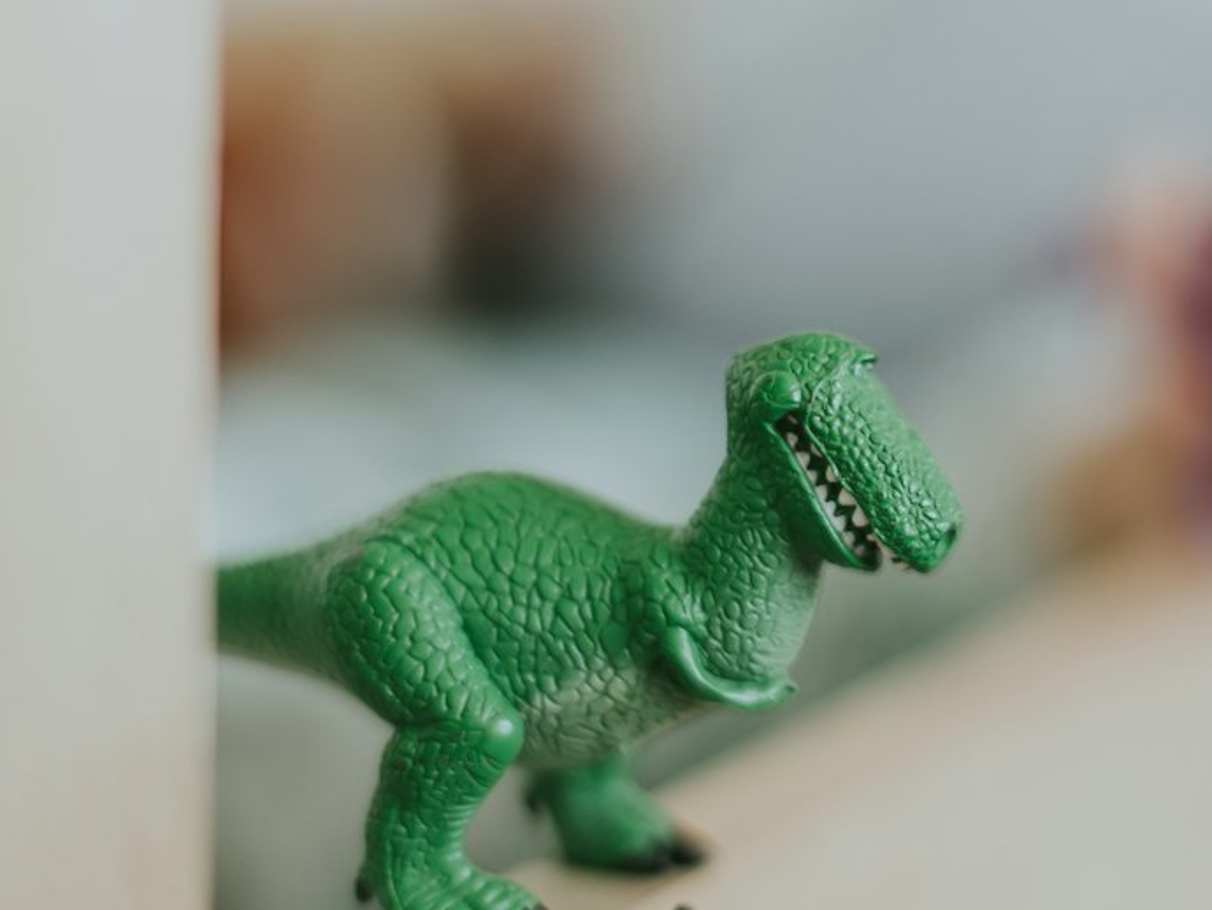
(1) Estimate the distance from the camera to the green toy dinosaur. (in centimetres) Round it.
Solution: about 29 centimetres
